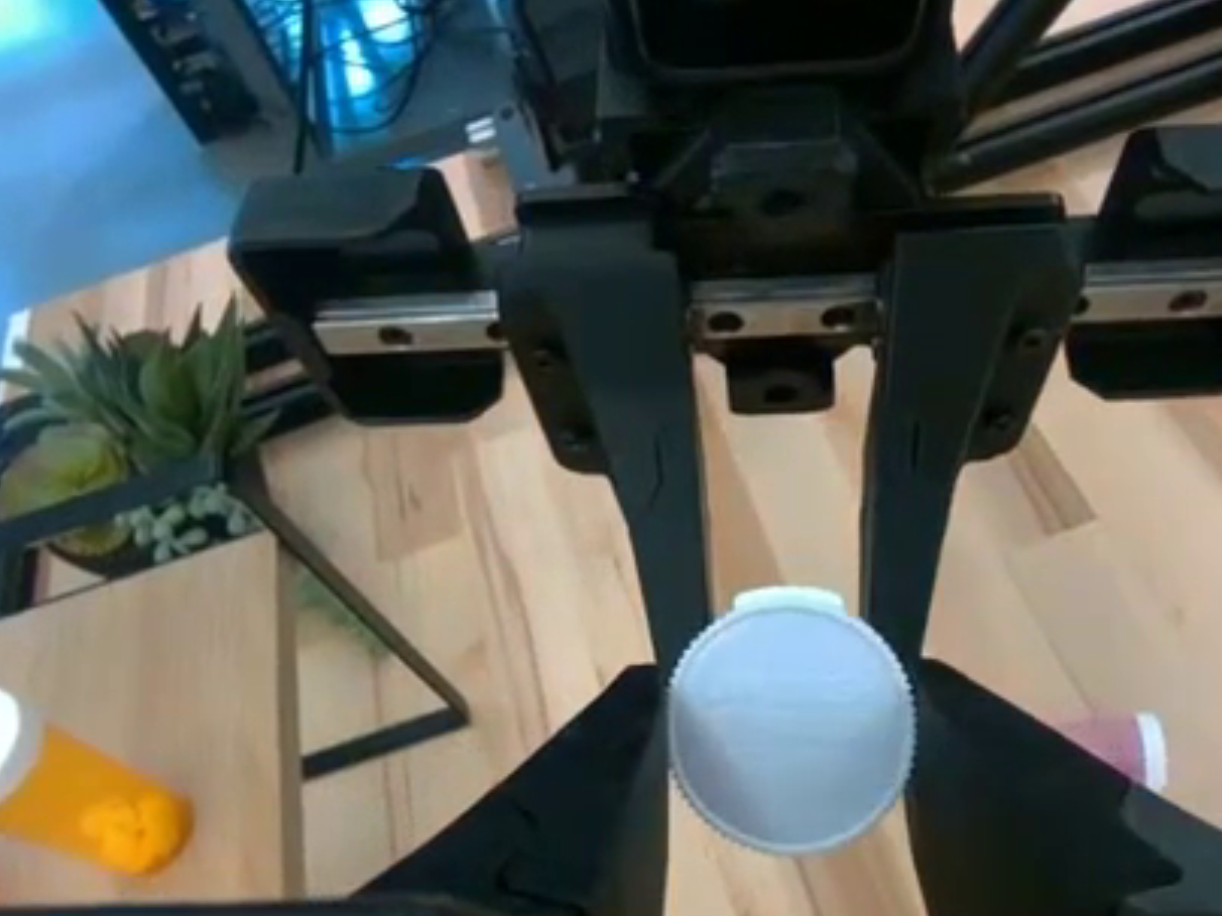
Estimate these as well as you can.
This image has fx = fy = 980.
### Let's figure out how wide the white cap at pixel (787, 681) is.
26 mm

